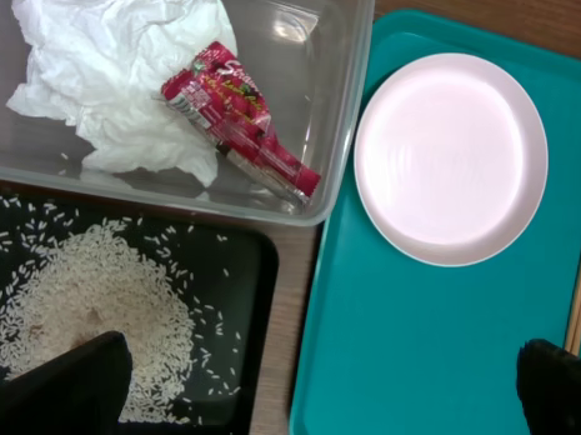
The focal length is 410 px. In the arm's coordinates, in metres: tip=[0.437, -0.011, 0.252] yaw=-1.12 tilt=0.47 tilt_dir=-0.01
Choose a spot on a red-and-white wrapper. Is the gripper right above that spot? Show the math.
Red-and-white wrapper: at (213, 91)
Where the gripper would land: (255, 240)
Gap right in the image ~ -0.034 m
Gap up in the image ~ 0.112 m
Image right, in the arm's axes = (cos(yaw), sin(yaw)) = (cos(-1.12), sin(-1.12)) = (0.436, -0.900)
Image up, in the arm's axes = (-sin(yaw), cos(yaw)) = (0.900, 0.436)
Move = gap right * image right + gap up * image up = -0.034 * (0.436, -0.900) + 0.112 * (0.900, 0.436) = (0.086, 0.079) m
Goal = tip + move = (0.437, -0.011) + (0.086, 0.079) = (0.523, 0.068) m
Distance to move = sqrt(0.086**2 + 0.079**2) = 0.117 m
Lined up (within 0.02 m)? 0.117 >= 0.02, so no
